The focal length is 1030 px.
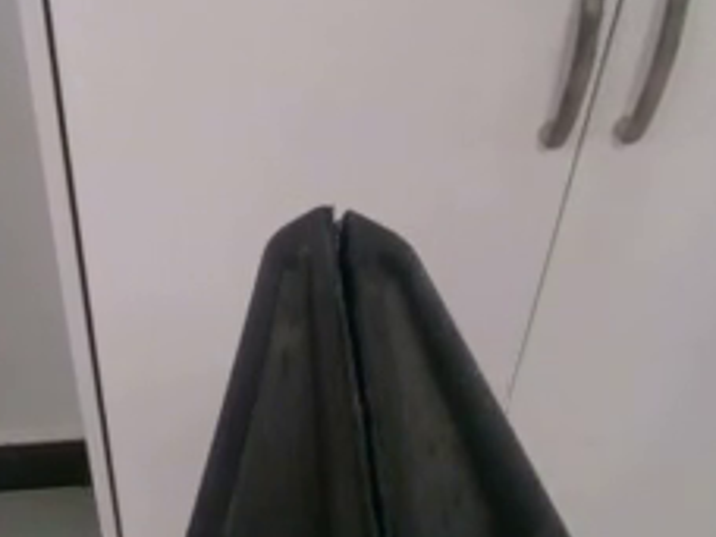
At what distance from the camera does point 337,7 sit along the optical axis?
404 mm

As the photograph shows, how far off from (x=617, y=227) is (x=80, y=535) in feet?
2.088

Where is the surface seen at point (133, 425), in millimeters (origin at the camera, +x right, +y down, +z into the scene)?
(-123, 85, 551)

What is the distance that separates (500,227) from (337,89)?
120mm

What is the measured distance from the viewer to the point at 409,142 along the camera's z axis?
0.457 m

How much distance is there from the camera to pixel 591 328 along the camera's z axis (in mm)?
572

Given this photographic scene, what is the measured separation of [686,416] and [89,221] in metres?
0.386

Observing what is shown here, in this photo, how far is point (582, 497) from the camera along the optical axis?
2.271 feet

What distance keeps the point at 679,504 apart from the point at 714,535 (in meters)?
0.058

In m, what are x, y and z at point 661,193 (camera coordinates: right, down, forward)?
(0.140, -0.035, 0.509)

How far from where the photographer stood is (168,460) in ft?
1.904

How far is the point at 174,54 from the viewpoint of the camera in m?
0.401

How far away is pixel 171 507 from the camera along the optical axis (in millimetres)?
609

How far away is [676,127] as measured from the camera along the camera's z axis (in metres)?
0.482

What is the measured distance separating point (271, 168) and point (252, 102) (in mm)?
36

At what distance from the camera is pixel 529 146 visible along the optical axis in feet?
1.552

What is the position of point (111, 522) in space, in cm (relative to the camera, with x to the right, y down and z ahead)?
(-15.0, 15.3, 61.0)

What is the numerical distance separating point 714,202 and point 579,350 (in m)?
0.111
